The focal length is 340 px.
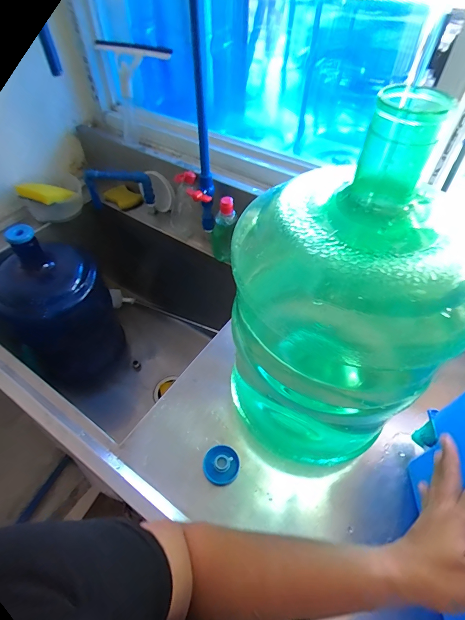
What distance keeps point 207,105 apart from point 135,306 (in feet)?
2.249

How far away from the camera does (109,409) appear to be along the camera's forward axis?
1.098m

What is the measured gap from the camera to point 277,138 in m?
0.976

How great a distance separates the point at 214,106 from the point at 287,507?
94.8 centimetres

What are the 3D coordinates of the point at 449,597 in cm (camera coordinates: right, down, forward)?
(17.8, 23.6, 27.6)

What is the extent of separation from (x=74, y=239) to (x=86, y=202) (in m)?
0.108

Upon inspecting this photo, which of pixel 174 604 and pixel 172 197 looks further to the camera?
pixel 172 197

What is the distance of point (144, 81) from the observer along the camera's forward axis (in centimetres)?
91.2

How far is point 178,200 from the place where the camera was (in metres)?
0.842

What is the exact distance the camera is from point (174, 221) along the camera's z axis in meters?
0.871

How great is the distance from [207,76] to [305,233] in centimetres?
77.4

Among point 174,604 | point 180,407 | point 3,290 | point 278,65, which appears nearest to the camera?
point 174,604

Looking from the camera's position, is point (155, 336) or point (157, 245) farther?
point (155, 336)

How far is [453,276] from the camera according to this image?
25.9 centimetres

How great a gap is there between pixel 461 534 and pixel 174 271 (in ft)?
3.494

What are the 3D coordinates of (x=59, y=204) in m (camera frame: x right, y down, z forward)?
(-0.440, -0.269, 0.855)

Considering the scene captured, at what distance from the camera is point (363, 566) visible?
29.8 centimetres

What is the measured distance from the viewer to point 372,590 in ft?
0.954

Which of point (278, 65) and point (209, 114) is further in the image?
point (278, 65)

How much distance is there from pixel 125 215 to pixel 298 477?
83.6cm

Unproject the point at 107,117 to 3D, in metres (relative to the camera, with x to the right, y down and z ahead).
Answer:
(-0.353, -0.544, 0.950)

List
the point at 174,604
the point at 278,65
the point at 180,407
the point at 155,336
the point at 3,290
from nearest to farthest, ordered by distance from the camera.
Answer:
the point at 174,604, the point at 180,407, the point at 3,290, the point at 155,336, the point at 278,65

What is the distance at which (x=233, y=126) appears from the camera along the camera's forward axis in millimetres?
1014
